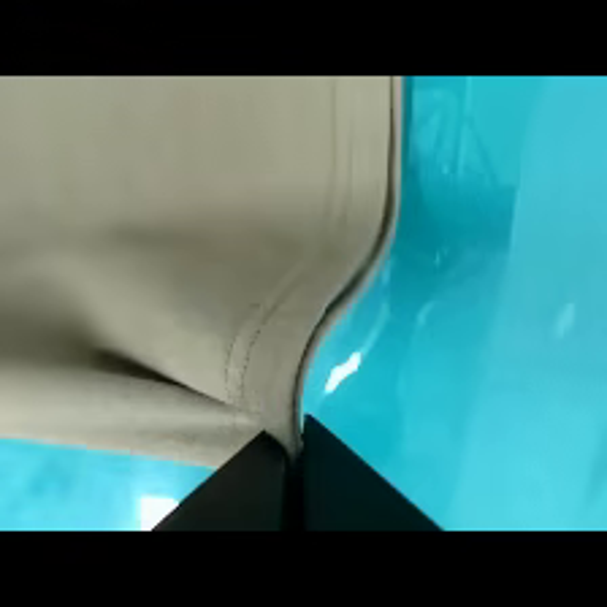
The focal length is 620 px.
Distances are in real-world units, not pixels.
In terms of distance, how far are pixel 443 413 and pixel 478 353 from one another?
30 millimetres

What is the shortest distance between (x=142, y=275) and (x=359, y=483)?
0.143 metres

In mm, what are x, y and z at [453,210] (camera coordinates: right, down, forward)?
(69, -46, 226)

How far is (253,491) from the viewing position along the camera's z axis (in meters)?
0.119

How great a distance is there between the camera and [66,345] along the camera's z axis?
0.807 feet

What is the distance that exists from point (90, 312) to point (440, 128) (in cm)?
14.6

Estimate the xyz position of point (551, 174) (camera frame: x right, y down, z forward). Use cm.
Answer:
(10.0, -5.7, 21.7)

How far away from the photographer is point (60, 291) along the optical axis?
242 mm

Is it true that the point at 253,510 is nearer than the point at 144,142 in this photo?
Yes

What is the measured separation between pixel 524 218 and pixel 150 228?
137mm

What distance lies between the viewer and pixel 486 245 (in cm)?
22.9

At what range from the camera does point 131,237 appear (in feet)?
0.769

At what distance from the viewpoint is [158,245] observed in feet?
0.769

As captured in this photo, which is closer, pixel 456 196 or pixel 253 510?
pixel 253 510

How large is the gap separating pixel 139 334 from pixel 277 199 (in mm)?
74

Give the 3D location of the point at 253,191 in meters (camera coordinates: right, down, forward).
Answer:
(-0.004, -0.054, 0.228)

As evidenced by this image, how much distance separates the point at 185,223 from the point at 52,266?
55 millimetres

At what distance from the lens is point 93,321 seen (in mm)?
242

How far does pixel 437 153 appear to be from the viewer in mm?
220

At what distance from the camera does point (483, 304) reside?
238 millimetres
